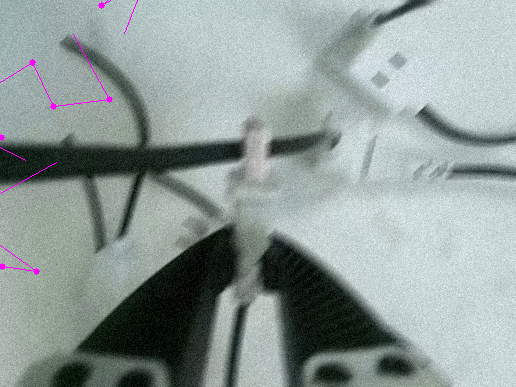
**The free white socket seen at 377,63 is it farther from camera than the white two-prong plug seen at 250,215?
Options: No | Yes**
Yes

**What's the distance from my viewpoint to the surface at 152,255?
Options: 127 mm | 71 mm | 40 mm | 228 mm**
228 mm

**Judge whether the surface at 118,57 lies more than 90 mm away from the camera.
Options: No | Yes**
Yes

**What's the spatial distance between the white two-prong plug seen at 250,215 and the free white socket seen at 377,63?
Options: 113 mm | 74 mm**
113 mm

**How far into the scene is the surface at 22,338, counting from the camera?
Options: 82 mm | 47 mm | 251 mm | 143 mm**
251 mm

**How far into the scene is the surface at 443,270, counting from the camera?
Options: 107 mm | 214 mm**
214 mm

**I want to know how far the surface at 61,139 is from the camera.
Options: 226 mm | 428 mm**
226 mm

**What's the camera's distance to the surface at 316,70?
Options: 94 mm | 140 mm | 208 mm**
208 mm

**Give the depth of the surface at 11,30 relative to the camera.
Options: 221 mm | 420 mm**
221 mm

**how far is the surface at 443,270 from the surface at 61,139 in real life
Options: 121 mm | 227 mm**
227 mm

